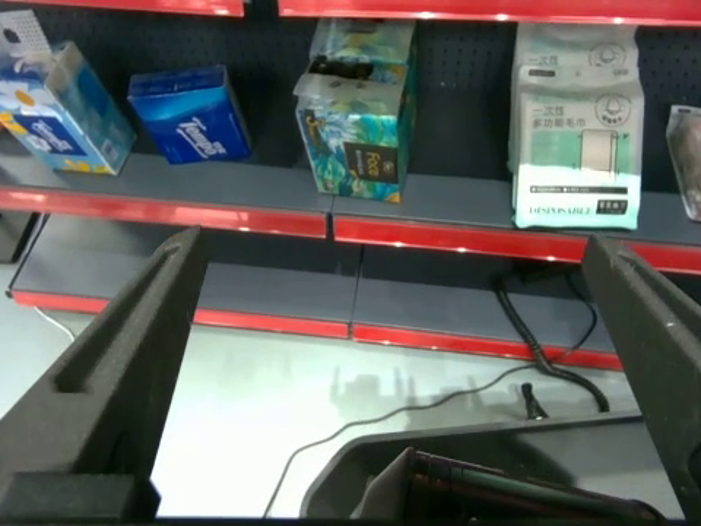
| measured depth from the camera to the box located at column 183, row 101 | 69.8 cm |
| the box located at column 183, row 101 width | 14.5 cm |
